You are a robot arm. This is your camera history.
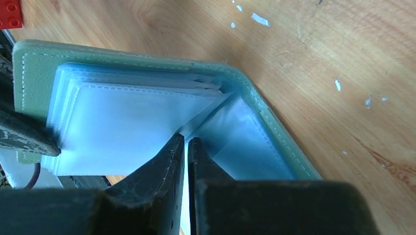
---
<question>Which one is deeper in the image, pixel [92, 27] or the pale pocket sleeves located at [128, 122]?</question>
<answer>Pixel [92, 27].</answer>
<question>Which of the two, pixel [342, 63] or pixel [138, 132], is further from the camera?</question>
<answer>Pixel [138, 132].</answer>
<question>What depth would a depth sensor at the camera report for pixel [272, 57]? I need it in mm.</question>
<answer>108 mm.</answer>
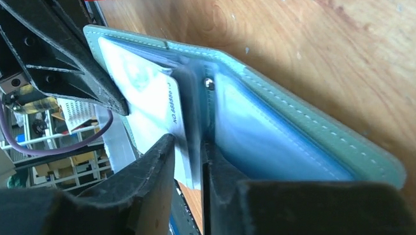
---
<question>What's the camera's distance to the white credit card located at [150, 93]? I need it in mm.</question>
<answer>136 mm.</answer>
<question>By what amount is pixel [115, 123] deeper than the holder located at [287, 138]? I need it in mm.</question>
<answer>450 mm.</answer>
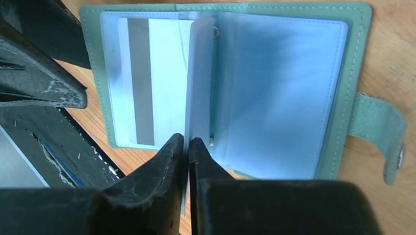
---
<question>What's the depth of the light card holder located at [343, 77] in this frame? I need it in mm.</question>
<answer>134 mm.</answer>
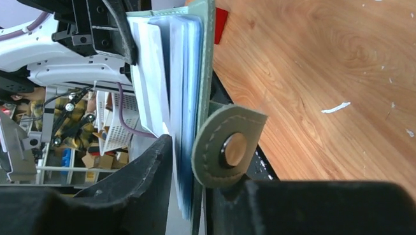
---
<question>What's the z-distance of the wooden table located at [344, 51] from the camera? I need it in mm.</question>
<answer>276 mm.</answer>
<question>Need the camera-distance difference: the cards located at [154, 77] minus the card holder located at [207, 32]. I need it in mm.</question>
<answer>90 mm.</answer>
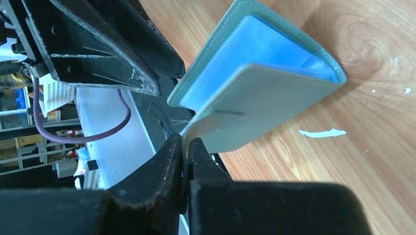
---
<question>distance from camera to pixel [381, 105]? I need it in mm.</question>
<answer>152 mm.</answer>
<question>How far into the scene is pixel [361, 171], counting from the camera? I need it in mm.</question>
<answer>166 mm.</answer>
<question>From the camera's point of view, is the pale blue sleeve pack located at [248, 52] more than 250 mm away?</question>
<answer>No.</answer>
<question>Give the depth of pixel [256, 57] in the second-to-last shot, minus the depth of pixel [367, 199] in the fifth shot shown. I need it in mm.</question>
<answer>240 mm.</answer>
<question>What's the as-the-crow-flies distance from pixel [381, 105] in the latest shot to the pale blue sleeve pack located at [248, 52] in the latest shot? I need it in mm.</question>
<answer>80 mm.</answer>
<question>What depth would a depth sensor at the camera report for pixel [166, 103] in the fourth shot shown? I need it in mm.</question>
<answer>174 mm.</answer>
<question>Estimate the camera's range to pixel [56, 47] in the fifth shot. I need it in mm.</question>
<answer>179 mm.</answer>
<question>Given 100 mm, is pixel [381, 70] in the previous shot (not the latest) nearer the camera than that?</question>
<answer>No.</answer>
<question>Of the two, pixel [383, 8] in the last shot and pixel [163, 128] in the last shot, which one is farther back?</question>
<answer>Pixel [163, 128] in the last shot.</answer>
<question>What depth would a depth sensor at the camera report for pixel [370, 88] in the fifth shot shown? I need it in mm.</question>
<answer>154 mm.</answer>
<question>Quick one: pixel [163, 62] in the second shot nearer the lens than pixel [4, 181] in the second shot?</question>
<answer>Yes.</answer>
